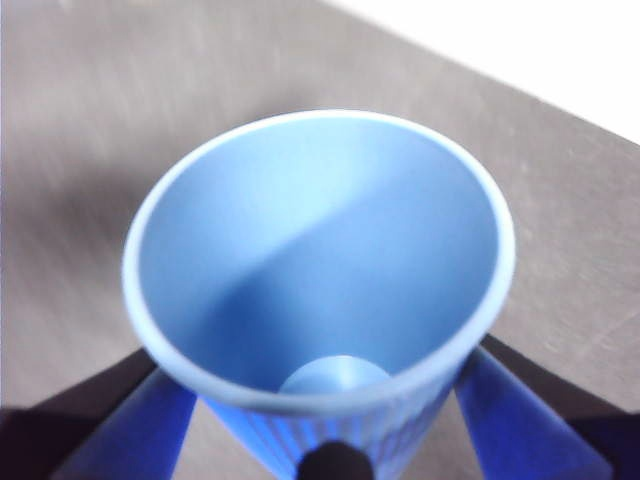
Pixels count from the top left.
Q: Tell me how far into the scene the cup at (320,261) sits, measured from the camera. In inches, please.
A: Roughly 5.6 inches.
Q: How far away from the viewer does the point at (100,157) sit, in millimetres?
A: Somewhere near 401 millimetres.
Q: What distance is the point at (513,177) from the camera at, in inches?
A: 22.1 inches.
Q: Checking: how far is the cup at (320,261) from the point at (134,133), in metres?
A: My estimate is 0.355 metres.
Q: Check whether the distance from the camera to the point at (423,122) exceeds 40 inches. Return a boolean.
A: false
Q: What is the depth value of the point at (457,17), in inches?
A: Estimated at 26.0 inches.
